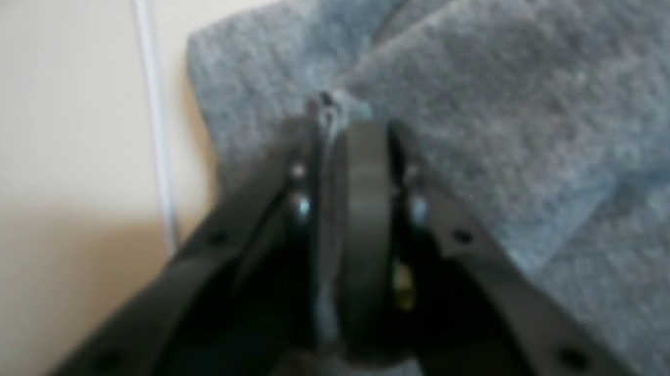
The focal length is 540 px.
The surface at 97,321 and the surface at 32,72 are 3.5 inches apart.
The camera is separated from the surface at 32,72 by 7.5 inches.
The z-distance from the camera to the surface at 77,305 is 7.5 inches.
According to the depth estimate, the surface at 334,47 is 5.4 inches from the camera.
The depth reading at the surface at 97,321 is 7.4 inches.
